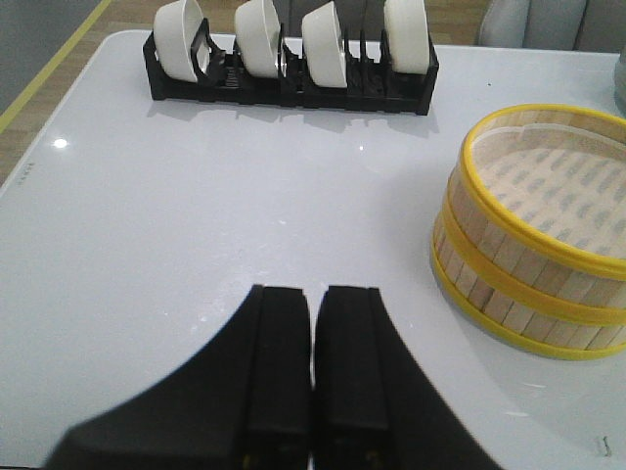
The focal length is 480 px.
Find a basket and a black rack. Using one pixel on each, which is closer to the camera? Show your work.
Basket: pixel (529, 234), depth ≈ 36.3 cm
Black rack: pixel (377, 88), depth ≈ 70.6 cm
Compare the depths: 36.3 < 70.6
Closer: basket
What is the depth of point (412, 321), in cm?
45.2
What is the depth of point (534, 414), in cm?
39.6
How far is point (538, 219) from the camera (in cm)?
42.6
